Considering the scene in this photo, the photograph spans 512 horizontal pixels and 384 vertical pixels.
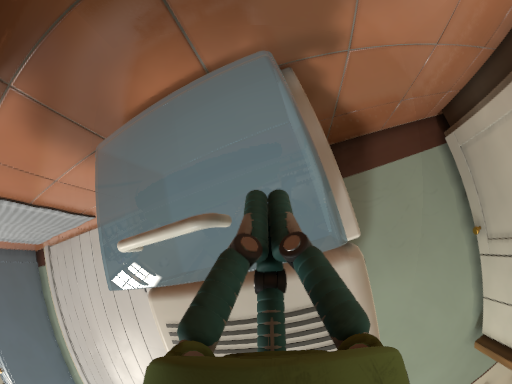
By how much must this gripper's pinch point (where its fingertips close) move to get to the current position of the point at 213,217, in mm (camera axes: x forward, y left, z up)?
(10, 36, -5)

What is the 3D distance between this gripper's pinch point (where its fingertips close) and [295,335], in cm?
17.1

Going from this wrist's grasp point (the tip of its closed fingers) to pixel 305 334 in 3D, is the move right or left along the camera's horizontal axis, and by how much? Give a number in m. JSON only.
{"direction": "right", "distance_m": 0.049}

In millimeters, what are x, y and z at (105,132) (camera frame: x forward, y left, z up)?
(268, 238, 94)

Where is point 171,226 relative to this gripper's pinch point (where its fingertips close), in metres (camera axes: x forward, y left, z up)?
(0.009, 0.066, -0.012)

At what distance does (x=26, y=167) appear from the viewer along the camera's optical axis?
0.757 ft

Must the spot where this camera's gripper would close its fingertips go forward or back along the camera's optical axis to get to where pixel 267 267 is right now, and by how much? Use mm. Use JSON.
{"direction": "back", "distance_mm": 29}

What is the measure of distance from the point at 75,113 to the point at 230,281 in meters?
0.31

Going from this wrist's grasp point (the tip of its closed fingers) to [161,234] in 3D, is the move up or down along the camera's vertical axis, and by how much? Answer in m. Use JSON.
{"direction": "down", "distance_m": 0.018}

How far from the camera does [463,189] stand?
0.48 m

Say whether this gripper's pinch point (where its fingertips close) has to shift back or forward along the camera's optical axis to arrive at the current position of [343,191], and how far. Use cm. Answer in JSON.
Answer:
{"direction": "forward", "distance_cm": 8.6}

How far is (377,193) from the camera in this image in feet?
1.79

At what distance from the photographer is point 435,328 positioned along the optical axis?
41.2 centimetres

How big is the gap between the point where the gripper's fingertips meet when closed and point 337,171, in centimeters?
12.8

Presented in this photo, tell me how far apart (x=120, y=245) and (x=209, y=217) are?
0.09 meters

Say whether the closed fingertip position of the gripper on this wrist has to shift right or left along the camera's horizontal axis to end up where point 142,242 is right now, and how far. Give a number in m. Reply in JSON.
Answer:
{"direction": "left", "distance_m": 0.095}

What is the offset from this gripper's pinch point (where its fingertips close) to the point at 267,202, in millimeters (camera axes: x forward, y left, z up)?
(2, 0, 6)

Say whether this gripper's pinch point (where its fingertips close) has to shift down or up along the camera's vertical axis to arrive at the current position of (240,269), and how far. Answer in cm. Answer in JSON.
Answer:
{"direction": "down", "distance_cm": 1.7}

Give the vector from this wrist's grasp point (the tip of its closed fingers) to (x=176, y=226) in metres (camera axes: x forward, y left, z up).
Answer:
(0.007, 0.061, -0.011)
